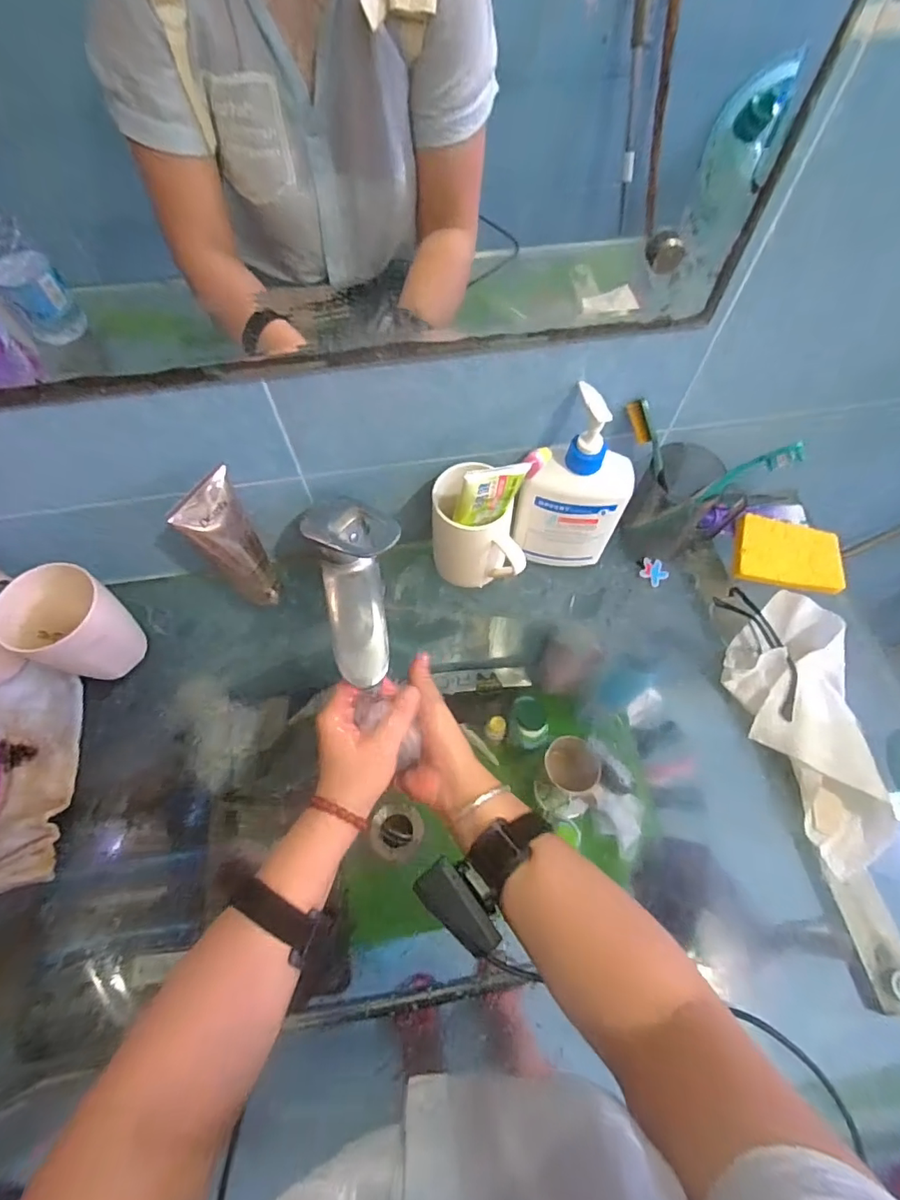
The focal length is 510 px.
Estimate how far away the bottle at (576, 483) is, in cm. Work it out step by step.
Edge pixels: (607, 404), (526, 560)
Actual span ≈ 15.8 cm
Apparent span = √((607 − 526)² + (560 − 404)²) = 176 px
Depth = focal length × actual span ÷ apparent span = 510 × 15.8 ÷ 176 = 45.8 cm
